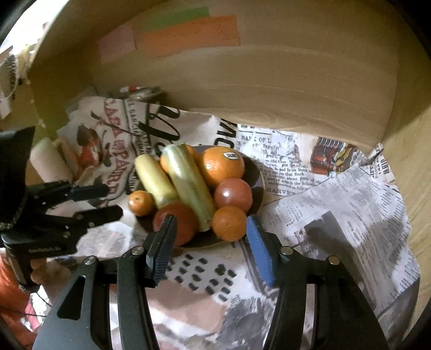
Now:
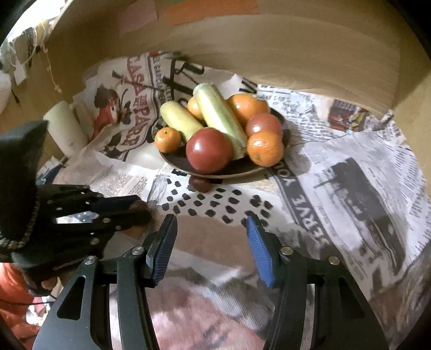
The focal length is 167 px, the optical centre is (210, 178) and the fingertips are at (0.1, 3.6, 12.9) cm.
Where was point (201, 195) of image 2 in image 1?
[172, 260]
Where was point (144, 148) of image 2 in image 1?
[122, 200]
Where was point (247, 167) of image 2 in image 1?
[213, 237]
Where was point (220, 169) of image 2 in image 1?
[186, 242]
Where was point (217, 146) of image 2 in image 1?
[183, 220]
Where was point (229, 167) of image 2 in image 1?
[196, 238]
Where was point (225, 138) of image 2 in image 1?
[191, 210]
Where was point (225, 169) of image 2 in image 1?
[191, 242]
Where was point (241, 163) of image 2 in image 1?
[207, 234]
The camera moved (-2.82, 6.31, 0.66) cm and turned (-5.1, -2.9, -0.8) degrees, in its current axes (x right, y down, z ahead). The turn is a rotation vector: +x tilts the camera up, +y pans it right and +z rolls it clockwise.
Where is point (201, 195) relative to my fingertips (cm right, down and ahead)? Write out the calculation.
Match in image 1: (172, 260)
Lens distortion: too large to triangulate
Estimated depth ≈ 18.5 cm
Right of the camera = (x - centre x) · depth / focal length = (201 - 210) · 18.5 / 167 = -1.0 cm
Down from the camera = (y - centre y) · depth / focal length = (195 - 178) · 18.5 / 167 = 1.9 cm
Offset = (right, down, depth) - fingertips = (-1.0, 1.9, 18.5) - (0.1, 3.6, 12.9) = (-1.1, -1.7, 5.6) cm
Between the fingers? no
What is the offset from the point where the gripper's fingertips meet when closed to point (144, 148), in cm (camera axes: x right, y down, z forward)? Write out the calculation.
Match in image 1: (122, 200)
Lens distortion: too large to triangulate
Estimated depth ≈ 25.9 cm
Right of the camera ≈ -11.0 cm
Down from the camera ≈ -5.0 cm
Offset = (right, down, depth) - fingertips = (-11.0, -5.0, 25.9) - (0.1, 3.6, 12.9) = (-11.1, -8.6, 13.0) cm
Between the fingers? no
